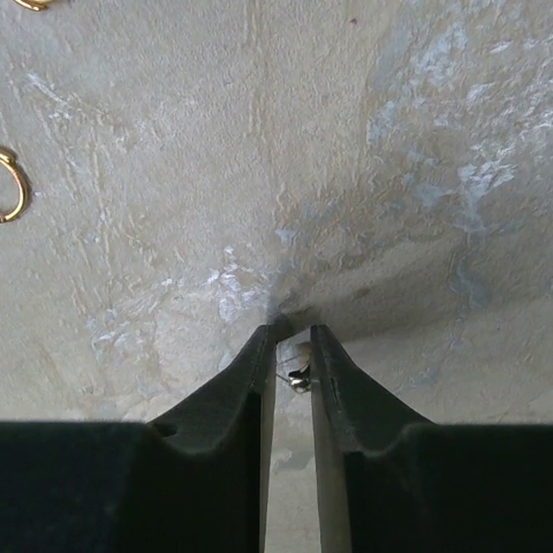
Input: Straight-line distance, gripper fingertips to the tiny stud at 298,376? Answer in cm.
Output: 1.7 centimeters
